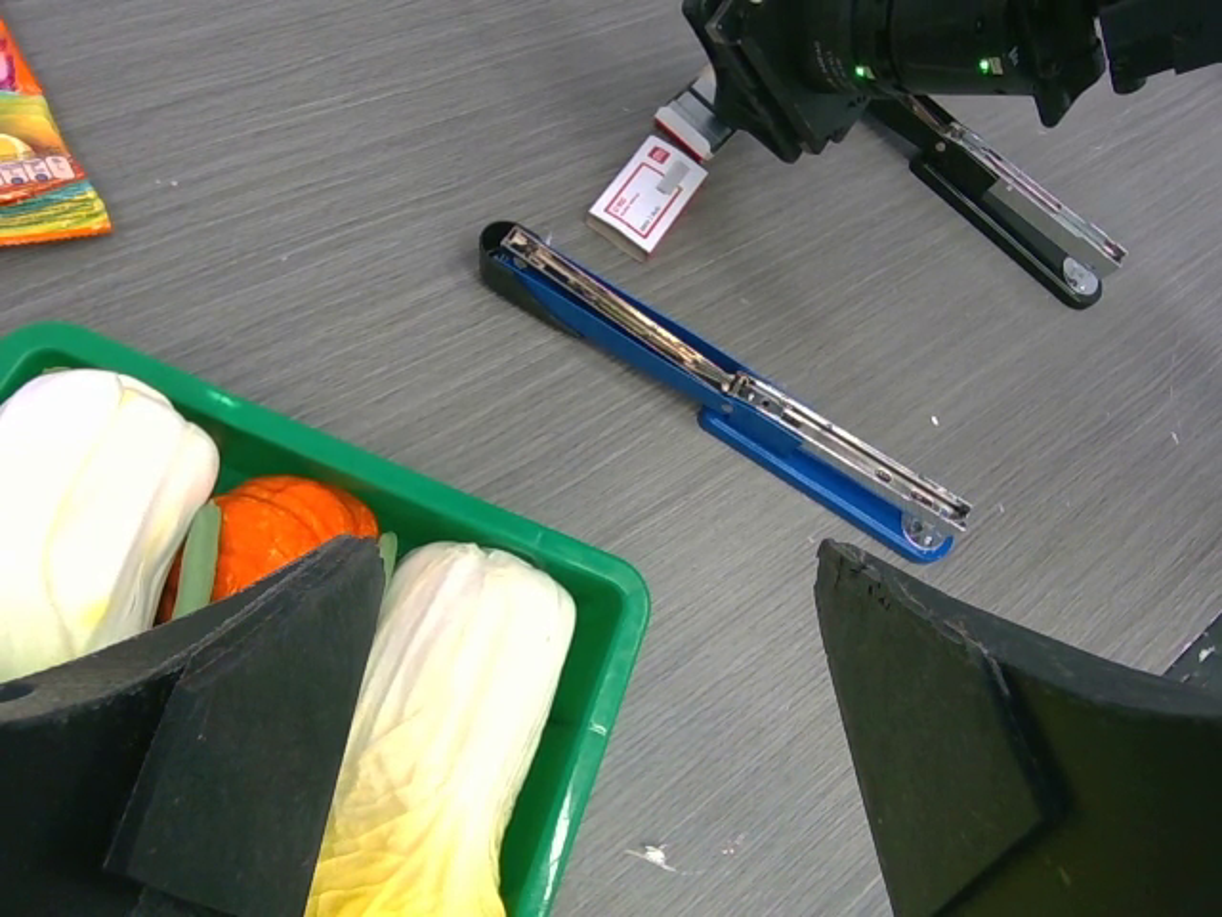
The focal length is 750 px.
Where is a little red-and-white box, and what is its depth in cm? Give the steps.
Position in the image: (638, 209)
Edges: (619, 176), (674, 217)
Size in pixels = sqrt((674 - 619)**2 + (217 - 176)**2) = 69 px
Physical size ~ 3.7 cm
Distance from the camera = focal length * physical size / size in pixels = 750 * 3.7 / 69 = 40.2 cm
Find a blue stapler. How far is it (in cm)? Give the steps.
Position in the image: (816, 457)
Edges: (479, 244), (952, 540)
Size in pixels = sqrt((952 - 479)**2 + (540 - 244)**2) = 558 px
Physical size ~ 28.3 cm
Distance from the camera = focal length * physical size / size in pixels = 750 * 28.3 / 558 = 38.0 cm
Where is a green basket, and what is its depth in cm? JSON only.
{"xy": [260, 440], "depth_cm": 26.6}
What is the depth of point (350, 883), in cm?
21.0
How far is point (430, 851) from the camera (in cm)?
22.1
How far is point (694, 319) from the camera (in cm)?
40.3
